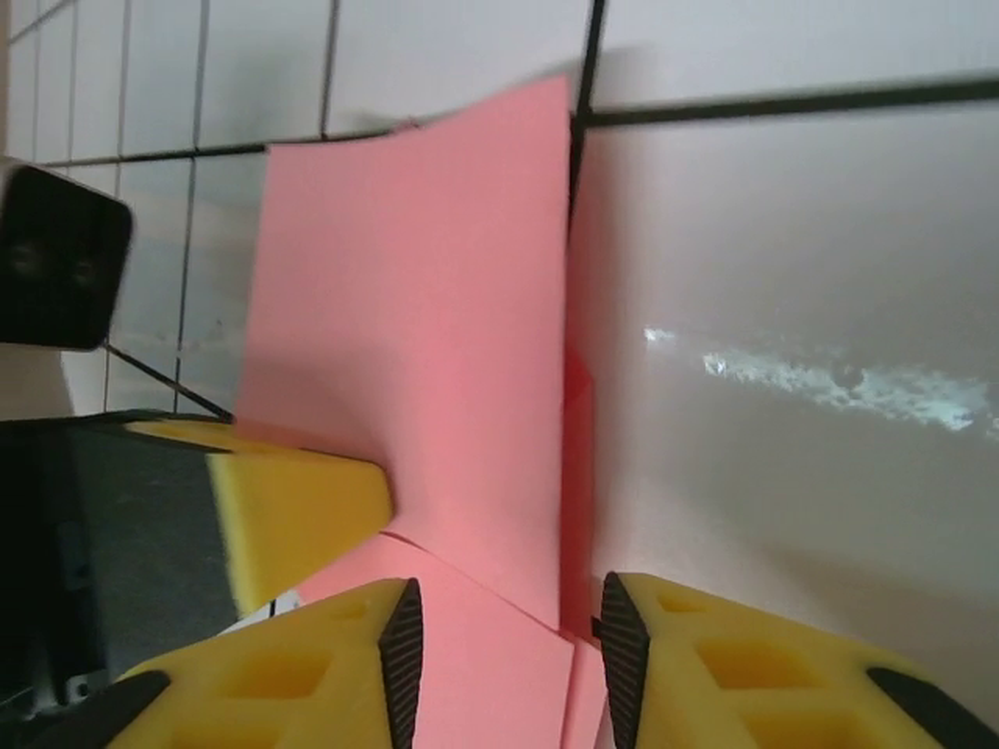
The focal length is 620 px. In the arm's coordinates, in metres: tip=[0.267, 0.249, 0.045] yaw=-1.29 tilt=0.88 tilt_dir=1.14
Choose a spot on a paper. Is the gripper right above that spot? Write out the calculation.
Paper: at (408, 303)
Where the gripper would land: (633, 566)
Offset right in the picture: about -0.051 m
Offset up in the picture: about 0.057 m
Picture right, in the arm's axes = (cos(yaw), sin(yaw)) = (cos(-1.29), sin(-1.29)) = (0.277, -0.961)
Picture up, in the arm's axes = (-sin(yaw), cos(yaw)) = (0.961, 0.277)
Move = offset right * picture right + offset up * picture up = -0.051 * (0.277, -0.961) + 0.057 * (0.961, 0.277) = (0.041, 0.065) m
Target = tip + move = (0.267, 0.249) + (0.041, 0.065) = (0.308, 0.314) m
Distance to move = sqrt(0.041^2 + 0.065^2) = 0.077 m
Lined up (within 0.02 m)? 0.077 >= 0.02, so no
